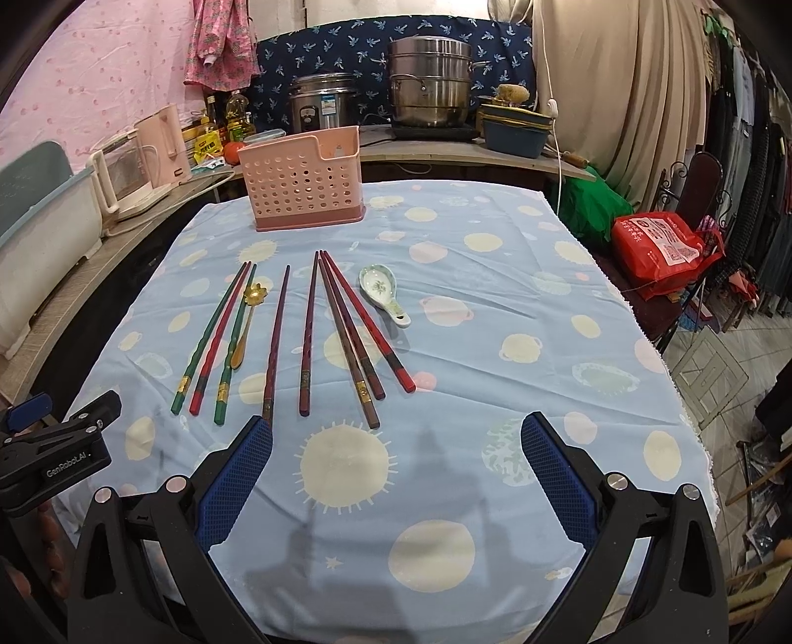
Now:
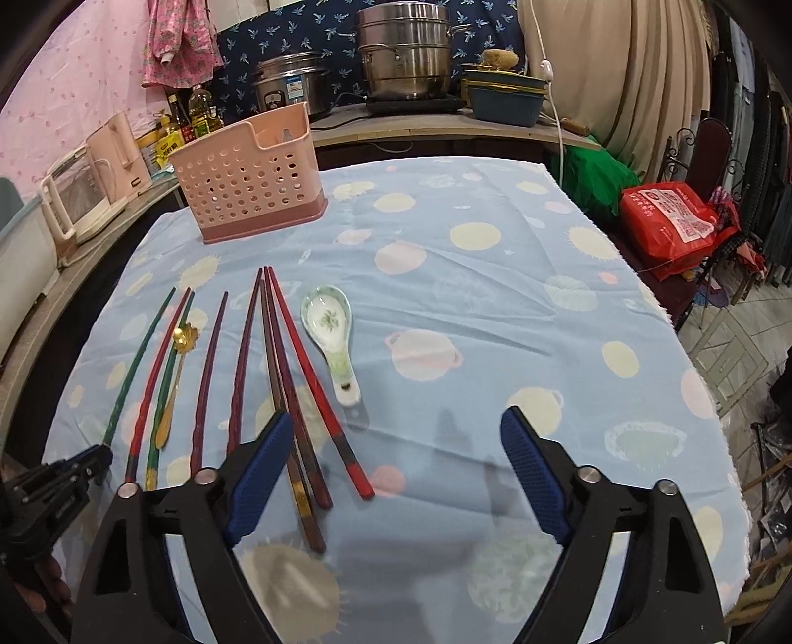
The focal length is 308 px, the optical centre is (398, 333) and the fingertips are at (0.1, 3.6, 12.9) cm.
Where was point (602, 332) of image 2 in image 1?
[573, 309]
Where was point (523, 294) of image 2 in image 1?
[517, 281]
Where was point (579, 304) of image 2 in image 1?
[557, 290]
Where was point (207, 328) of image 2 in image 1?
[274, 289]
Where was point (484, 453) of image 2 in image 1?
[490, 368]
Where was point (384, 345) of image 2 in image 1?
[419, 304]
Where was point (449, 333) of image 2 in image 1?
[464, 300]
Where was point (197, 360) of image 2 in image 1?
[267, 310]
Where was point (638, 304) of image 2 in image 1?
[603, 294]
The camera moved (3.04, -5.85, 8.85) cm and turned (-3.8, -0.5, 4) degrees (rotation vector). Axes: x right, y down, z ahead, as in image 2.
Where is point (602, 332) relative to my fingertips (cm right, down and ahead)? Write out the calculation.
Same point in image 1: (573, 309)
Lens distortion: too large to triangulate
Depth ~ 19.9 cm
Right of the camera ~ 15.7 cm
Down from the camera ~ 0.0 cm
From the fingertips = (right, down, depth) - fingertips = (15.7, 0.0, 19.9) - (0.1, 3.6, 12.9) = (15.6, -3.6, 7.0) cm
If I closed now, would that point be between the fingertips? no
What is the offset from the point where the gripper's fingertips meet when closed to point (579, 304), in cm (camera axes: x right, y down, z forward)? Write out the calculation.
Same point in image 1: (557, 290)
Lens distortion: too large to triangulate
Depth ~ 22.0 cm
Right of the camera ~ 14.9 cm
Down from the camera ~ -2.4 cm
From the fingertips = (right, down, depth) - fingertips = (14.9, -2.4, 22.0) - (0.1, 3.6, 12.9) = (14.8, -6.0, 9.1) cm
If I closed now, would that point be between the fingertips? no
